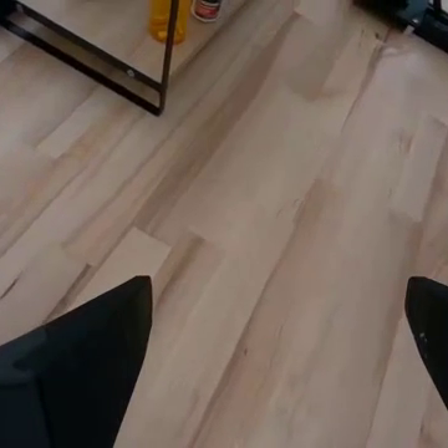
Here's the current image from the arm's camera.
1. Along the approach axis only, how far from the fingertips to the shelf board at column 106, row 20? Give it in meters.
0.366 m
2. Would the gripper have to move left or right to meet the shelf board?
Left
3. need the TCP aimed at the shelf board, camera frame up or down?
Up
